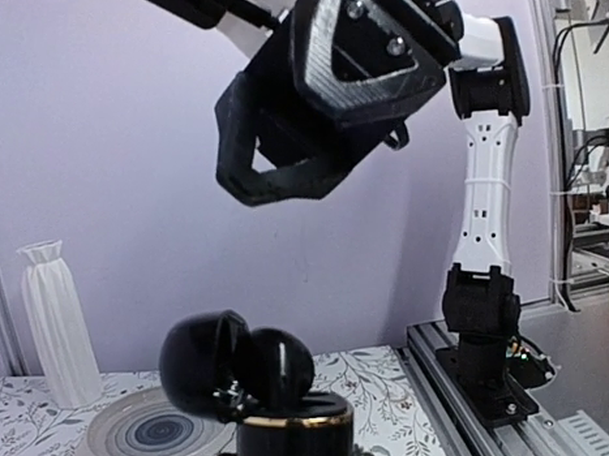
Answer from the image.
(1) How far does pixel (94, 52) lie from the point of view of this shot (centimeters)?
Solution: 63.8 cm
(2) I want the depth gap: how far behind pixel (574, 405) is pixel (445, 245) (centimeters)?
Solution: 29.3 cm
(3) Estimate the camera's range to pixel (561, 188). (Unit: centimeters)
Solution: 68.0 cm
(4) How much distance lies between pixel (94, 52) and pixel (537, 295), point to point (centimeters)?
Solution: 87.2 cm
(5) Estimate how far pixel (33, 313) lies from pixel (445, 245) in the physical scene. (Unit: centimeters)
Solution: 63.6 cm
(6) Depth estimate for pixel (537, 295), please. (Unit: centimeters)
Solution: 72.6 cm
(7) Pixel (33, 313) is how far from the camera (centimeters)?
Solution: 52.4 cm
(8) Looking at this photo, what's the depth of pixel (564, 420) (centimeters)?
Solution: 39.6 cm
